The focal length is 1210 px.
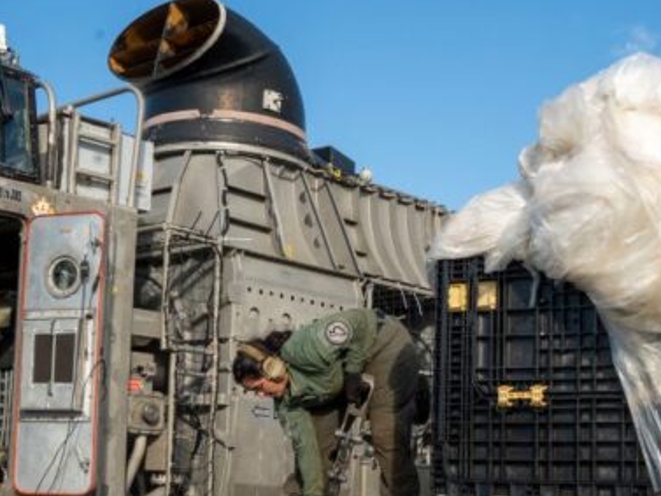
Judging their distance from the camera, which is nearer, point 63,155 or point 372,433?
point 372,433

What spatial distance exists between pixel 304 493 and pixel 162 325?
150 inches

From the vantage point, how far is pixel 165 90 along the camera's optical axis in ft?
42.6

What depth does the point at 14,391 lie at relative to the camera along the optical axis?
31.2 feet

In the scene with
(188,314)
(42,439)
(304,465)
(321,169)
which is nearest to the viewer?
(304,465)

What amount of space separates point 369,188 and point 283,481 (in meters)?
4.02

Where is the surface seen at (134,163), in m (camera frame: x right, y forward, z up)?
(-1.66, 10.61, 0.72)

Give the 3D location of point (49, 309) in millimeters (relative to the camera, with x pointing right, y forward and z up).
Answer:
(-2127, 9556, -470)

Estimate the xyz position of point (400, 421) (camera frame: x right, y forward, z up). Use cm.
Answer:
(43, 746, -107)

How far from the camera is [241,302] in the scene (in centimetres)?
1105

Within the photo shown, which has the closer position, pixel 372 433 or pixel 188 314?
pixel 372 433

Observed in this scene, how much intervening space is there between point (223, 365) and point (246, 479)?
1015 millimetres

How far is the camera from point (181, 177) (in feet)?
39.9

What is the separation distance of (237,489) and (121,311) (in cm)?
192

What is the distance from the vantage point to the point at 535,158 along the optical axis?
604 centimetres

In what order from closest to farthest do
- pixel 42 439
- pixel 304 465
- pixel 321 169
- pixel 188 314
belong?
pixel 304 465, pixel 42 439, pixel 188 314, pixel 321 169

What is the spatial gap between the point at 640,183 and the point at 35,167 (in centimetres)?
601

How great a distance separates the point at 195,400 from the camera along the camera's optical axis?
10.7 meters

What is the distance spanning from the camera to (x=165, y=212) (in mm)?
12092

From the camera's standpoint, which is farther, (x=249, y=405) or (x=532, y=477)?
(x=249, y=405)

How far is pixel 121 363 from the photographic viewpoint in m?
9.91

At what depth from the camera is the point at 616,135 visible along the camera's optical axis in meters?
5.51

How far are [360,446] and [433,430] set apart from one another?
19.1 feet
